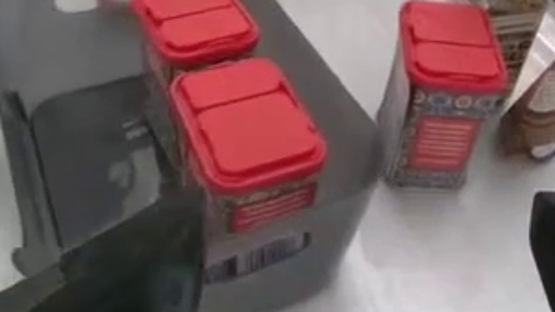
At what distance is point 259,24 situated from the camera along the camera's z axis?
0.974 ft

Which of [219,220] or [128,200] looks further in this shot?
[128,200]

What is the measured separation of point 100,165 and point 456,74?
19.3cm

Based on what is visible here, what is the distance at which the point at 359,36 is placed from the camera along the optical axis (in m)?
0.42

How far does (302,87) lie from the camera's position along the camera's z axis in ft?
0.90

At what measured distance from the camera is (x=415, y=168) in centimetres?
31.5

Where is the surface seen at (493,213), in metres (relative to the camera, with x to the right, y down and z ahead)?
(0.118, 0.031, 0.323)

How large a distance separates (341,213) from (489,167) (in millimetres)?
155

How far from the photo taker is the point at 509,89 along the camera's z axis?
36.4 cm

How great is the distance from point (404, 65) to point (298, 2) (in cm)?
18.5

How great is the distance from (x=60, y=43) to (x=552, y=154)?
0.29m

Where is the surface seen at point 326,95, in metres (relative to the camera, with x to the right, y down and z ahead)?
(0.022, -0.027, 0.263)

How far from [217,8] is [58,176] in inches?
4.97

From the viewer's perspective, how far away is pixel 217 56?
271mm

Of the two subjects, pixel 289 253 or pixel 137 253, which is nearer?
pixel 137 253

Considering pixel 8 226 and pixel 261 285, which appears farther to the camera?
pixel 8 226

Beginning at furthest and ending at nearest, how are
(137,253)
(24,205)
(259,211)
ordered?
(24,205)
(259,211)
(137,253)

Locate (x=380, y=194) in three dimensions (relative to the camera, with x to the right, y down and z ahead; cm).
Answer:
(5.7, 2.1, 32.9)

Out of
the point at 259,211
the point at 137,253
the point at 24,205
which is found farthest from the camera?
the point at 24,205

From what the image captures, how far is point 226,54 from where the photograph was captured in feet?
0.89

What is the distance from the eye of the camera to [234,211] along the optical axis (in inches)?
8.98

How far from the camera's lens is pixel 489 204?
32.7 centimetres

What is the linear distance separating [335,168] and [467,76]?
8.0 centimetres
